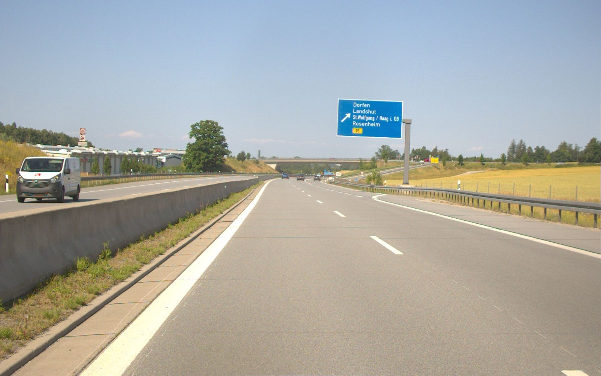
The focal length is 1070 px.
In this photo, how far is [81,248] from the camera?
15654mm

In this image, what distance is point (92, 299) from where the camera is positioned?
12055 millimetres

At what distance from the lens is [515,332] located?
34.1ft

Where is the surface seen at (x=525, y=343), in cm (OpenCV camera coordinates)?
(207, 144, 980)

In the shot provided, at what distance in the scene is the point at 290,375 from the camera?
26.4 feet

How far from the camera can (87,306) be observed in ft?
38.9

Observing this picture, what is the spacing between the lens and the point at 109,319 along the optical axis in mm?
11438

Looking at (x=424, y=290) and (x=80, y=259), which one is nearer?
(x=424, y=290)

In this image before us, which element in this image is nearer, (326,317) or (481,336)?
(481,336)

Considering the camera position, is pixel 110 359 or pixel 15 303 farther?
pixel 15 303

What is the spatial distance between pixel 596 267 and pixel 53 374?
1164 centimetres

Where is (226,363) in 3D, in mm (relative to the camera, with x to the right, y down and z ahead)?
(-567, 1414, 8493)

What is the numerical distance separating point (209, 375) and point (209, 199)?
32.1 meters

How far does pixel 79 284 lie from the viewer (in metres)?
13.3

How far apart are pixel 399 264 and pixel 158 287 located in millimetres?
5137

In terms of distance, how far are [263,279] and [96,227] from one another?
344 centimetres

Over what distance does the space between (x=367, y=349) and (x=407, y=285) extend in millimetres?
5236

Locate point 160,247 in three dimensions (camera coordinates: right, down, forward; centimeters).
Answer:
(-264, 119, 2047)

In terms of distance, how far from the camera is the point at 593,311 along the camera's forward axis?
11994 mm

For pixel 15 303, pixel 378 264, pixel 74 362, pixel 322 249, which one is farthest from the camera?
pixel 322 249

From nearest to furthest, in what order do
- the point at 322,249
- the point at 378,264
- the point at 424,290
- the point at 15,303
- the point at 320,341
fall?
the point at 320,341 < the point at 15,303 < the point at 424,290 < the point at 378,264 < the point at 322,249

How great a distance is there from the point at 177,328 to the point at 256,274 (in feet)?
18.5

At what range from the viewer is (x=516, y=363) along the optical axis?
28.7 ft
